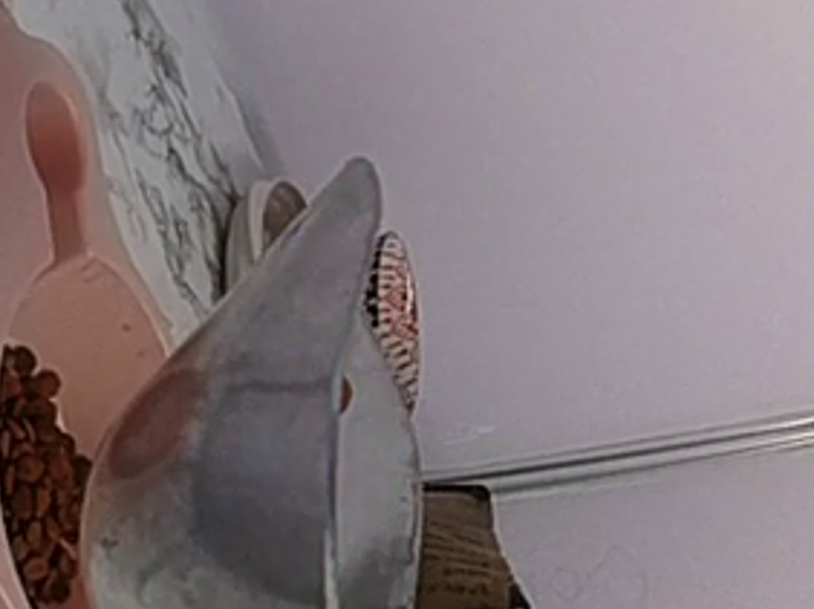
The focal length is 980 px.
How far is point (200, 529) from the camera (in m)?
0.099
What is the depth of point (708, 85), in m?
0.682
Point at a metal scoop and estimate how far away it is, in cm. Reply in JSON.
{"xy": [238, 506], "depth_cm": 9.9}
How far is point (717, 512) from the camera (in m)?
1.057
